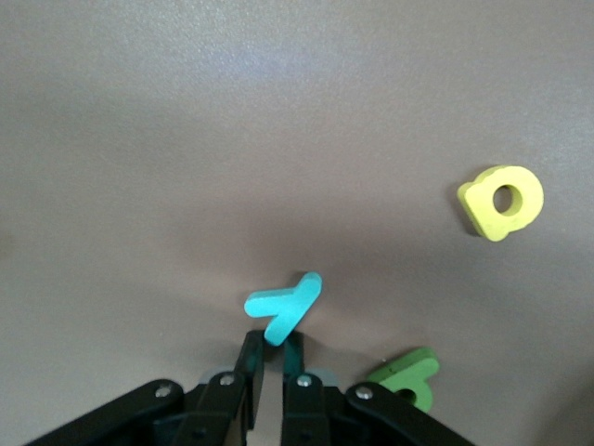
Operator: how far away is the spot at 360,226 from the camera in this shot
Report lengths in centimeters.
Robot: 14.4cm.
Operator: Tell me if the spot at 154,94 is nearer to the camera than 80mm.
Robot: no
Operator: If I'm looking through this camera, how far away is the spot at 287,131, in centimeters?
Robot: Its depth is about 13.8cm.
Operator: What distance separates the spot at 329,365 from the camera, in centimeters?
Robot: About 15.9cm.
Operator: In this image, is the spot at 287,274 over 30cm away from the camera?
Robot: no
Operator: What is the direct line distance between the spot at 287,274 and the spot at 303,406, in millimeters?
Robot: Close to 59mm.
